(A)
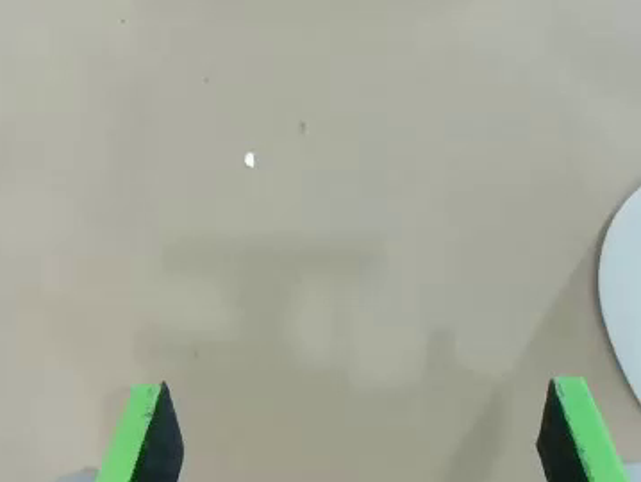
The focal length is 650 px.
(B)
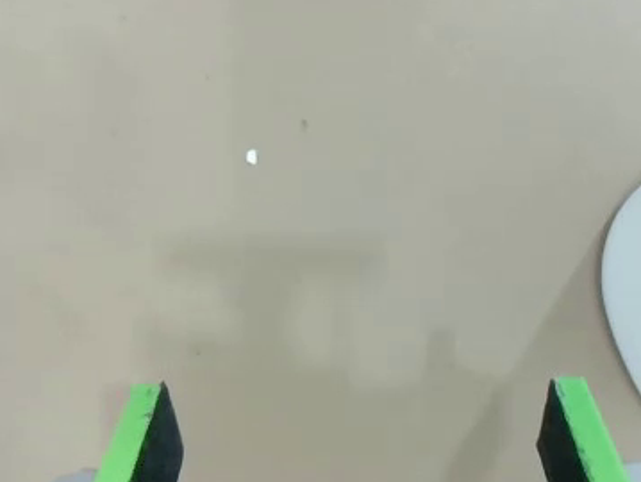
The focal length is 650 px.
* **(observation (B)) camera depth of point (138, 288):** 0.243 meters
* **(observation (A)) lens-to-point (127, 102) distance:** 0.249 meters
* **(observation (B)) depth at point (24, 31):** 0.246 meters
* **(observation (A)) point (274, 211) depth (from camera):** 0.251 meters
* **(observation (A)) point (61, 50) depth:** 0.248 meters
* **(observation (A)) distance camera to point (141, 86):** 0.250 meters
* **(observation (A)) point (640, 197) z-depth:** 0.254 meters
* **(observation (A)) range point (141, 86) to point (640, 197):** 0.212 meters
